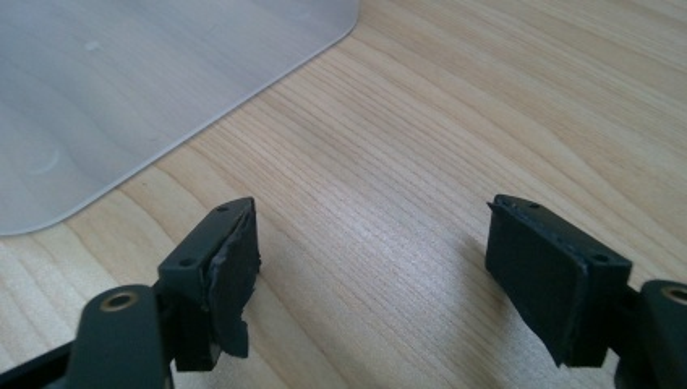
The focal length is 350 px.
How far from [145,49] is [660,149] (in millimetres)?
208

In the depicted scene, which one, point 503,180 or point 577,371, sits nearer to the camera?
point 577,371

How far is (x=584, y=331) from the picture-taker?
0.206 ft

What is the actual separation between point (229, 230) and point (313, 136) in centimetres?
6.3

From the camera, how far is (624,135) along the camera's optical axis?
12.9 cm

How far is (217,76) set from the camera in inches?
5.72

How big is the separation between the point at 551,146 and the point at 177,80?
0.148 metres

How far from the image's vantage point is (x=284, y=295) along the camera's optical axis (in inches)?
3.97

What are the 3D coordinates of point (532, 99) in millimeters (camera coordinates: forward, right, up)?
(138, 75, 37)

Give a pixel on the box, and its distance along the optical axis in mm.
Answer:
(122,89), 142 mm

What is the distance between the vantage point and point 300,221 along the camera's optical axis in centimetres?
11.3

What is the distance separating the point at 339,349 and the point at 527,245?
0.177 ft

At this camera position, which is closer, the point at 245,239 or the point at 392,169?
the point at 245,239

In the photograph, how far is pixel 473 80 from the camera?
0.144 metres

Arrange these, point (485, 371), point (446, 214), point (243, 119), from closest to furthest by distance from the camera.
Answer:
point (485, 371) < point (446, 214) < point (243, 119)

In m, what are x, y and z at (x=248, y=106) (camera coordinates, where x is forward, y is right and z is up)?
(0.138, -0.037, 0.034)

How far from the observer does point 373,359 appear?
9.2 centimetres

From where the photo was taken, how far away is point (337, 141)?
0.421 feet
